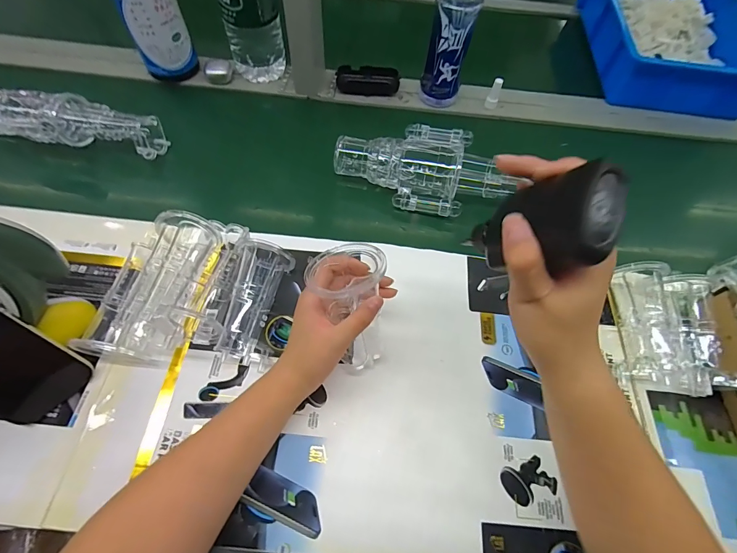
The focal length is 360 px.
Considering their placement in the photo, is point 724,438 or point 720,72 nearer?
point 724,438

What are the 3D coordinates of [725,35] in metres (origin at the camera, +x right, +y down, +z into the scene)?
(0.706, -0.477, 0.710)

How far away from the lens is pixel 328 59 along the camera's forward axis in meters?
0.888

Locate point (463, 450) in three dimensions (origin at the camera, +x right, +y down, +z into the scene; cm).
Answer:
(9.8, 17.9, 36.9)

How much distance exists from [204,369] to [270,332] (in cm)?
7.9

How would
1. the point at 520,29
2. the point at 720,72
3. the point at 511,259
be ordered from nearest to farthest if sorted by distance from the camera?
the point at 511,259, the point at 720,72, the point at 520,29

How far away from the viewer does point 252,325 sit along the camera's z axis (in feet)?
1.316

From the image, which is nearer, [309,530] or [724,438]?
[309,530]

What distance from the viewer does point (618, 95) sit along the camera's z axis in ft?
2.137

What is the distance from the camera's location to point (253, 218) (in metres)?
0.838

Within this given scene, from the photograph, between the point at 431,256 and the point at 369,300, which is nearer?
the point at 369,300

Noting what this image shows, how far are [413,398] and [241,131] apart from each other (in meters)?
0.613

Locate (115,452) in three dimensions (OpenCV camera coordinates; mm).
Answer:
(-248, 172, 351)

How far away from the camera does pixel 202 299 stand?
40.8cm

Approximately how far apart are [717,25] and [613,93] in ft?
1.079

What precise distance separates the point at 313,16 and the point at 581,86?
2.237ft

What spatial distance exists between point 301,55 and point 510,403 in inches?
22.74

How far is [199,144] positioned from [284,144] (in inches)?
6.96

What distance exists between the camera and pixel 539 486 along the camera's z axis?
0.359 meters

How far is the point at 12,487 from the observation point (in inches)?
13.20

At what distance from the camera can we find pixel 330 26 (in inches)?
33.44

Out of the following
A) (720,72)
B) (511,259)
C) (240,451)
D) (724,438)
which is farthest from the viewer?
(720,72)

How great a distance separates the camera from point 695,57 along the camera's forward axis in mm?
726
